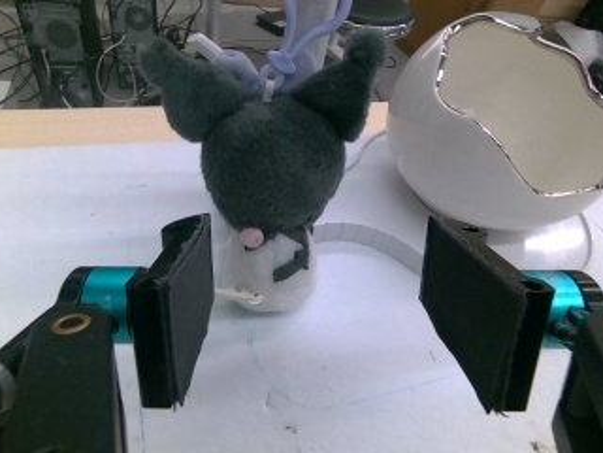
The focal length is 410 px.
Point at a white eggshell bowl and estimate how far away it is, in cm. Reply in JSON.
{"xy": [536, 108], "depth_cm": 27.6}
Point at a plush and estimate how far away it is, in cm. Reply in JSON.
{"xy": [272, 140], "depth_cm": 15.9}
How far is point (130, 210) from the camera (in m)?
0.249
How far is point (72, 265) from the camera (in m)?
0.216
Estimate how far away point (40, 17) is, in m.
1.145
